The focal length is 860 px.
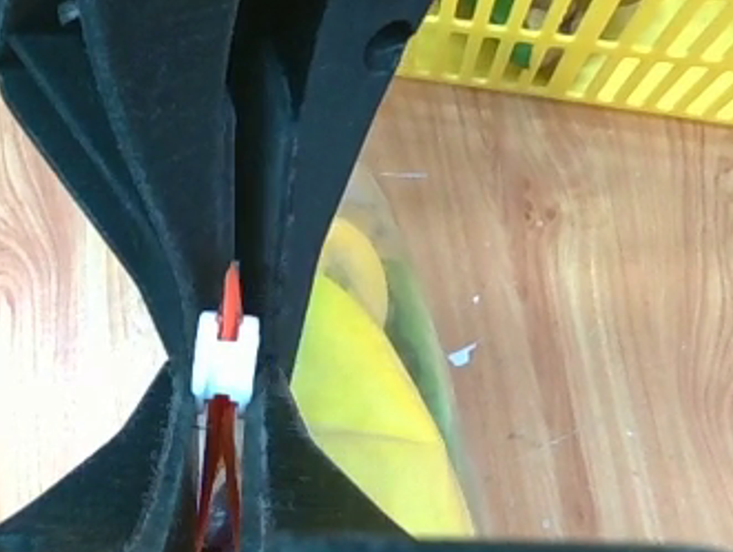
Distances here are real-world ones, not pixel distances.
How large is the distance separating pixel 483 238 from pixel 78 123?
0.299 meters

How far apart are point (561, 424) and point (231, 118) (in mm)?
311

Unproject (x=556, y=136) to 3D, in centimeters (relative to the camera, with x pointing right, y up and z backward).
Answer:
(9.4, 7.0, -44.5)

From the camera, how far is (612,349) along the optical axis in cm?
41.1

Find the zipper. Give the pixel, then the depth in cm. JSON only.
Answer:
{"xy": [231, 295], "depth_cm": 13.2}

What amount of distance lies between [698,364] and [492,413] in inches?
3.88

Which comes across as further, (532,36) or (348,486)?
(532,36)

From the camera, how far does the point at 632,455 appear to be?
395 mm

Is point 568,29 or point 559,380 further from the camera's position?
point 559,380

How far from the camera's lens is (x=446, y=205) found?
0.427 m

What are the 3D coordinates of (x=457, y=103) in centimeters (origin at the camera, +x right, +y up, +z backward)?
(4.5, 8.8, -44.6)

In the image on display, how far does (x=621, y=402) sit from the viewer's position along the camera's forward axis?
0.403m

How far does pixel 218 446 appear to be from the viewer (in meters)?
0.125

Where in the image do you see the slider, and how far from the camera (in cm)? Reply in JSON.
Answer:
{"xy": [229, 353], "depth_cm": 13.0}

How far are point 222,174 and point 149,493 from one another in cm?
5.3

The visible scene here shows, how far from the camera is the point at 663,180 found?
44.2 cm

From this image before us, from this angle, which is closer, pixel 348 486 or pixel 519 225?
pixel 348 486

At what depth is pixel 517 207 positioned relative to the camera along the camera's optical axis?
430 mm

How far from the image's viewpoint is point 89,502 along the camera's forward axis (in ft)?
0.276
